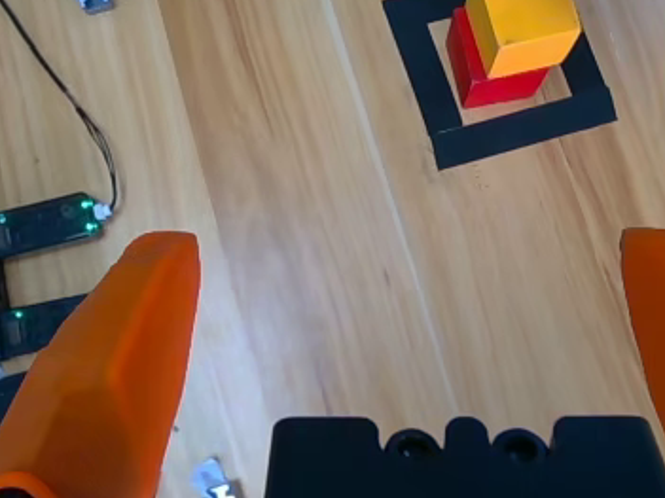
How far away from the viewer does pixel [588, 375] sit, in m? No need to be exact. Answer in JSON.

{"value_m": 0.37}

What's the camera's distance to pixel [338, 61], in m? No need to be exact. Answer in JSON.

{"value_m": 0.40}

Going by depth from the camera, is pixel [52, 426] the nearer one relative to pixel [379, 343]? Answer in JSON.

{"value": true}

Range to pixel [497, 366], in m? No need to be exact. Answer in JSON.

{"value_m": 0.38}

